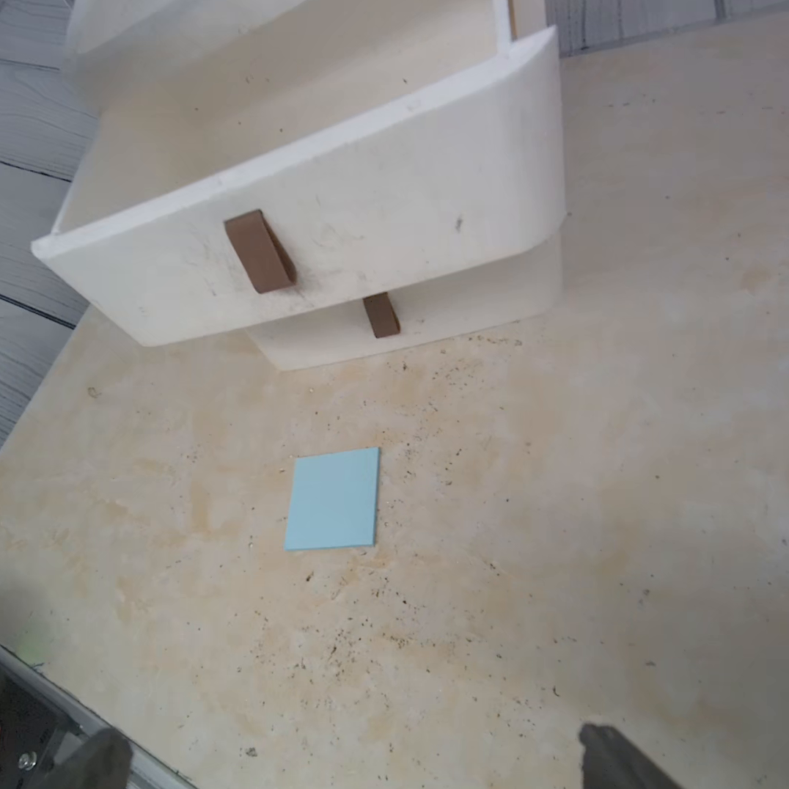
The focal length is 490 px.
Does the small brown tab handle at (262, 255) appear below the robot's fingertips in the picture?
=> no
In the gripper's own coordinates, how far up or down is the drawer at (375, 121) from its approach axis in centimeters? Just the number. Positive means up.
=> +10.9
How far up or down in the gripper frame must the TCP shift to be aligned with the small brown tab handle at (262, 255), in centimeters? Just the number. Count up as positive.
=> +6.0
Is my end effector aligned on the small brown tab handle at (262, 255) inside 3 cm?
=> no
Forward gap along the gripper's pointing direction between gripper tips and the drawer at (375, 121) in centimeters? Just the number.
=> 16.0
